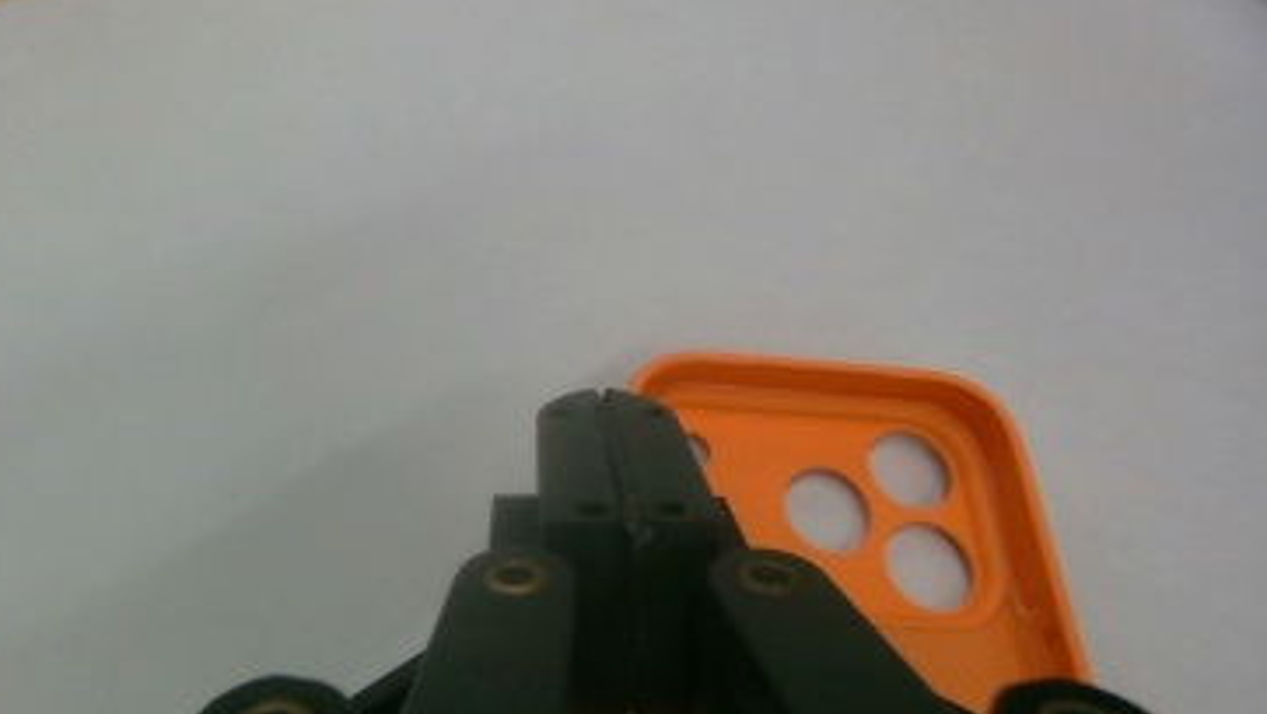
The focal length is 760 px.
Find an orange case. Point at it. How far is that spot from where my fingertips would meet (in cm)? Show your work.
Where the fingertips would meet: at (591, 459), depth ~ 11.4 cm
Orange case: at (785, 418), depth ~ 15.3 cm
Forward = object depth - fingertip depth = 15.3 - 11.4 = 3.9 cm
Right of the fingertips ~ 4.3 cm
Down from the fingertips ~ -0.6 cm
Straight-line distance = sqrt(forward**2 + right**2 + down**2) = sqrt(3.9**2 + 4.3**2 + (-0.6)**2) = 5.8 cm
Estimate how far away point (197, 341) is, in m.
0.152
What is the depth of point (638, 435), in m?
0.091
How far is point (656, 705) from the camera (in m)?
0.076
